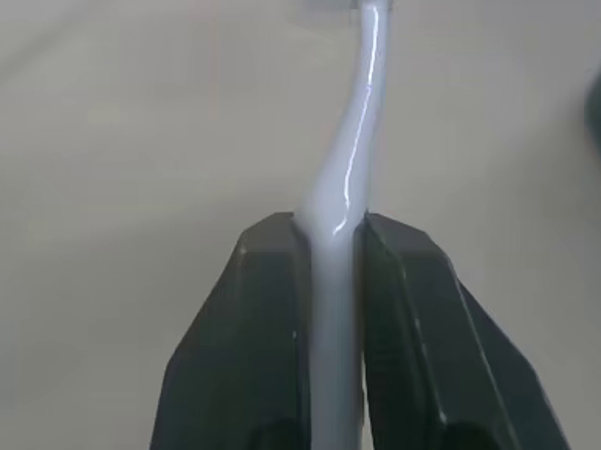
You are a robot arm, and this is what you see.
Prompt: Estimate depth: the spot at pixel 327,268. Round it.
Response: The camera is 9cm from the spot at pixel 327,268.

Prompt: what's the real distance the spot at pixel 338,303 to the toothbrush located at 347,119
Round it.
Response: Estimated: 4cm.

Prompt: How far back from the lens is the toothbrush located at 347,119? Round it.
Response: Depth: 11cm.

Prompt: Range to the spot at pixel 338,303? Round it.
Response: The depth is 9cm.

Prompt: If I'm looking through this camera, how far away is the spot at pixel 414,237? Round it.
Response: Roughly 8cm from the viewpoint.

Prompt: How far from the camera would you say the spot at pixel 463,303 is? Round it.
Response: I'd say 7cm.

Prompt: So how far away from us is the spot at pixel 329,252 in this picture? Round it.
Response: Somewhere near 9cm.

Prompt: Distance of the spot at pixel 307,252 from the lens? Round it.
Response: Approximately 9cm.

